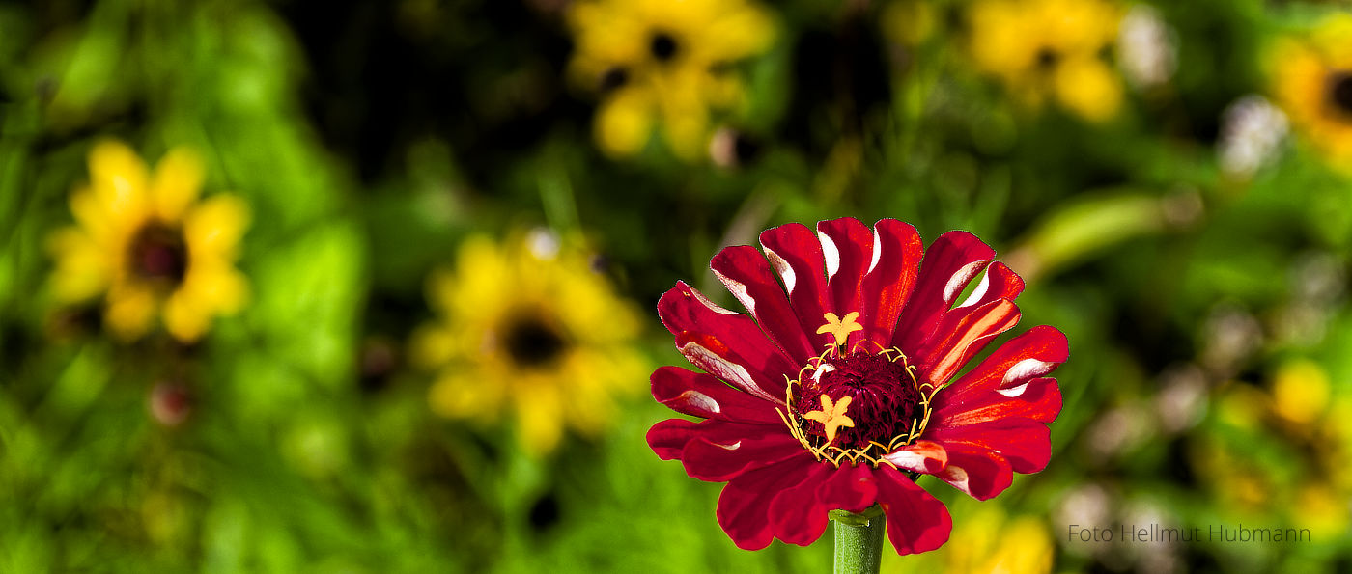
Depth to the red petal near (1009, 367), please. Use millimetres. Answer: 195
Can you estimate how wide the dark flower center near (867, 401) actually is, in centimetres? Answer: 2.0
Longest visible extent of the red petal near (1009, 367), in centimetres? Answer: 2.1
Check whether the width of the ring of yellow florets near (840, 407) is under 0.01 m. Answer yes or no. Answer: no
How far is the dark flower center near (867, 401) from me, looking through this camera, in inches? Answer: 8.1
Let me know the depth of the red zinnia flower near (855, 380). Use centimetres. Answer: 20.8
